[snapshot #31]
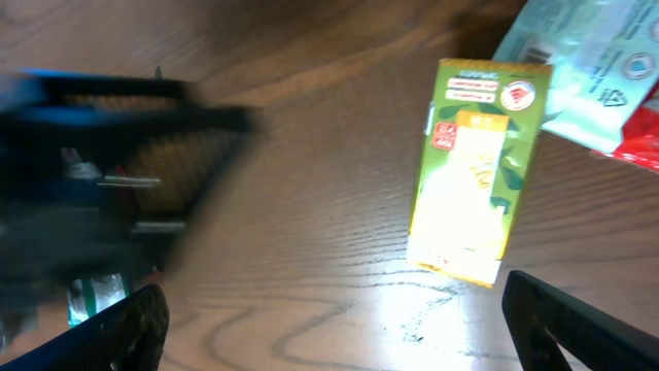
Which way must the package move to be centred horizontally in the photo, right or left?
left

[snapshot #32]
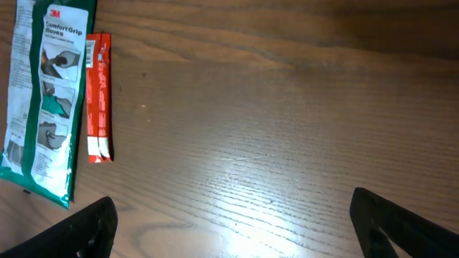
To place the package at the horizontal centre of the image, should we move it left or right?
right

